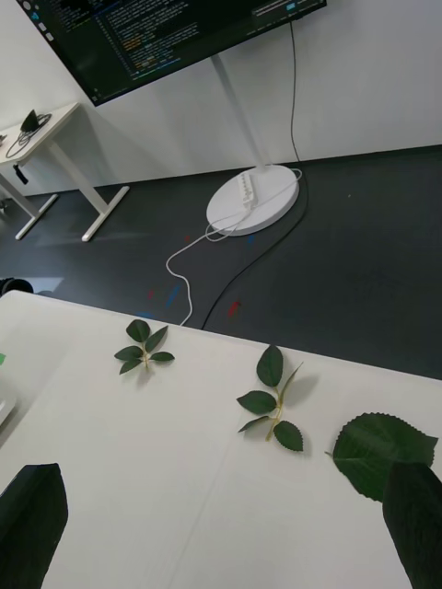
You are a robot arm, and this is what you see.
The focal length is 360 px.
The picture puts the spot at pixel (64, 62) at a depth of 1.60 m.
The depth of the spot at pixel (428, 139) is 1.67 m.
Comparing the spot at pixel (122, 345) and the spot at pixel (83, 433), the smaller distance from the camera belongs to the spot at pixel (83, 433).
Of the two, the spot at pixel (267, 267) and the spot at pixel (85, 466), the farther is the spot at pixel (267, 267).
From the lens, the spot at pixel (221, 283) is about 1.80 m away.
